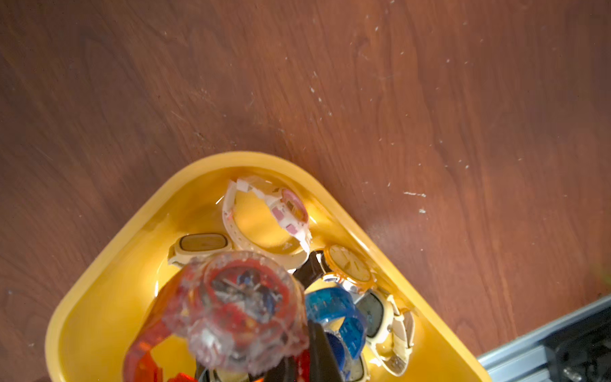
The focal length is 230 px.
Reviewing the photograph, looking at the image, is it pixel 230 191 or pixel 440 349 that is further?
pixel 440 349

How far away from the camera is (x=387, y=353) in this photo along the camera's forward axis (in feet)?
0.590

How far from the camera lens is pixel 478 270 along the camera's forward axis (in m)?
0.202

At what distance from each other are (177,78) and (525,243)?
0.305 m

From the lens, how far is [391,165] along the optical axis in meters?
0.175

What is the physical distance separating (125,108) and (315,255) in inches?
6.09

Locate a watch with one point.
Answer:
(249, 309)

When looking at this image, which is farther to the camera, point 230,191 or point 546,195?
point 546,195

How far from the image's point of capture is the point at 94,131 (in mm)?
151

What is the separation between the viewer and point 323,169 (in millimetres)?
169

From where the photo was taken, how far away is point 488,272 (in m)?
0.204

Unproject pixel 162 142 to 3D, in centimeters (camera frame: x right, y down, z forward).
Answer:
(-9.8, -3.1, 15.6)

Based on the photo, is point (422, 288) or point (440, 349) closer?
point (440, 349)

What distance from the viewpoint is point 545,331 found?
222mm

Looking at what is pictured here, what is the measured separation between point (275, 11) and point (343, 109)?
0.072 metres

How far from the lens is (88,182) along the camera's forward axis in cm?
15.6

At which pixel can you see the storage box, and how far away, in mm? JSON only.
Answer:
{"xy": [98, 309], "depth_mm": 133}

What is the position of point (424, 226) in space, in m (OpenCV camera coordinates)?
(0.099, 0.028, 0.188)

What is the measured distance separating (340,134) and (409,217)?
0.280 ft
